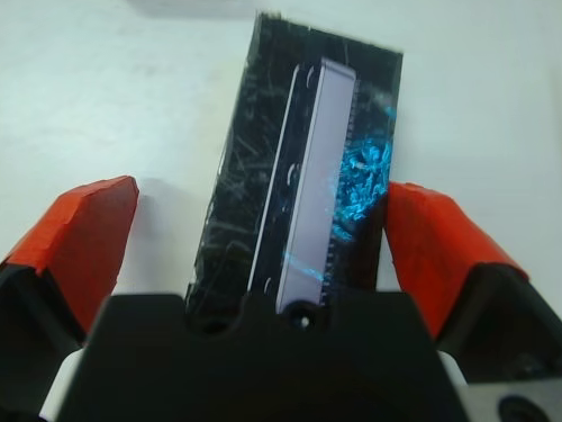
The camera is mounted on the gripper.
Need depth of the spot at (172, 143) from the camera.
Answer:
Approx. 132 millimetres.
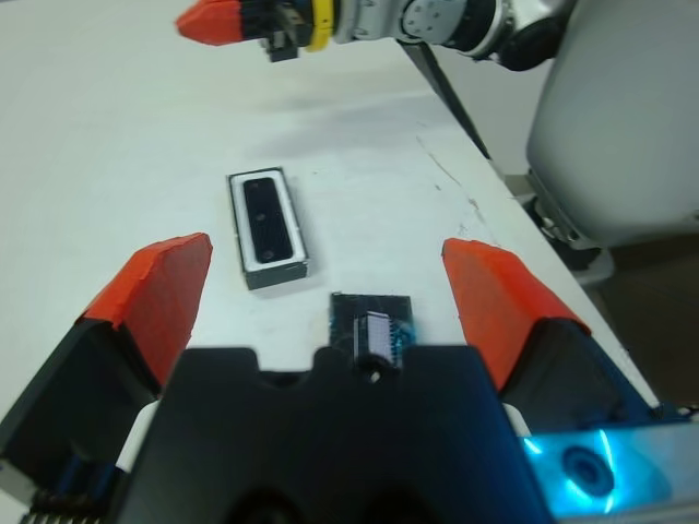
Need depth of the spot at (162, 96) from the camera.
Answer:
Approx. 405 millimetres.
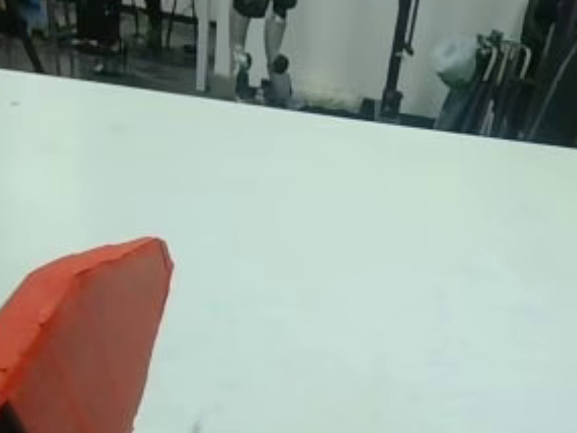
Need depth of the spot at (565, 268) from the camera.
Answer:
Approx. 390 millimetres.
